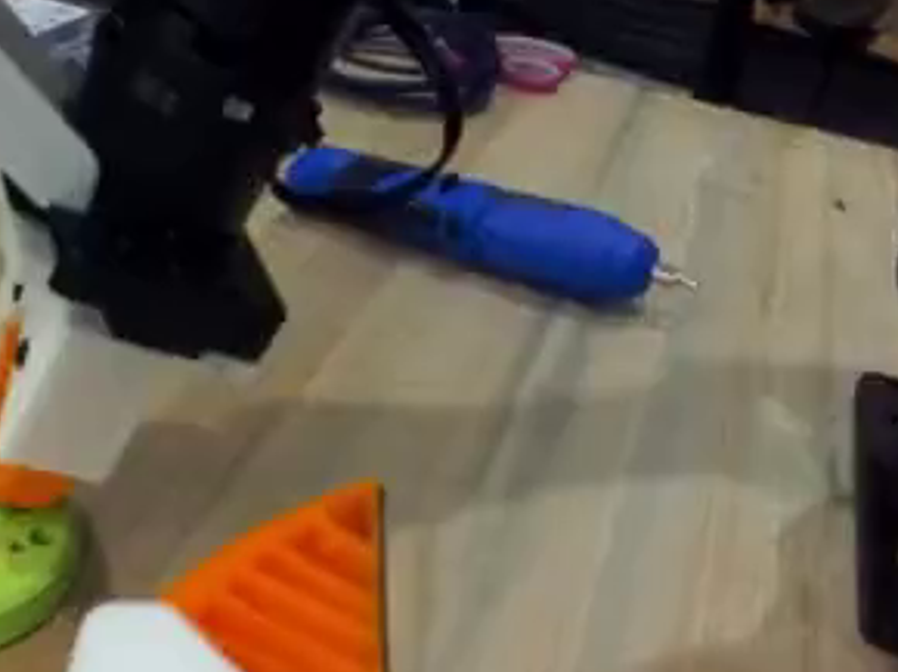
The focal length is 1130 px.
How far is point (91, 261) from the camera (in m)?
0.29
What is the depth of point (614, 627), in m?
0.41
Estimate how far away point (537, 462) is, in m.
0.48
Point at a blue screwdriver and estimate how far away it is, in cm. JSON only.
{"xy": [531, 240], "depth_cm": 57.9}
